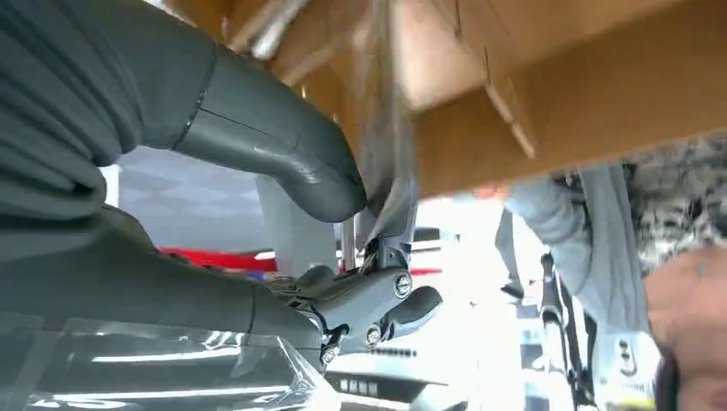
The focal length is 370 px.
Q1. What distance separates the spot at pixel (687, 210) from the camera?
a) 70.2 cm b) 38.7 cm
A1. a)

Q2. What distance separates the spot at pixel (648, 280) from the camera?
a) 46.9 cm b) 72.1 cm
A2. b)

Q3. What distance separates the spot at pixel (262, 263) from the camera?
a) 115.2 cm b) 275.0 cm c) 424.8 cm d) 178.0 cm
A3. a)

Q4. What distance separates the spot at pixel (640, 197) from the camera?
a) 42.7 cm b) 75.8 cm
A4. b)

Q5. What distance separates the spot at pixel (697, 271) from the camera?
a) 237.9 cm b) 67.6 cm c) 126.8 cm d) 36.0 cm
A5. b)

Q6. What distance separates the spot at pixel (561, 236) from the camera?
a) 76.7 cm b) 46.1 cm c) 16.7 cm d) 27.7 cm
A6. a)

